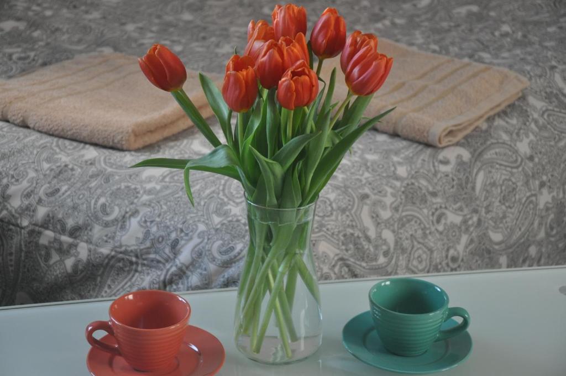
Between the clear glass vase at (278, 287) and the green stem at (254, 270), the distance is 0.04 m.
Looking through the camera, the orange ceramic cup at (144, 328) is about 1.28 m away.
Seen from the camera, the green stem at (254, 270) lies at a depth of 1.27 m.
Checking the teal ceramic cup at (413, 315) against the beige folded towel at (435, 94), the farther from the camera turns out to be the beige folded towel.
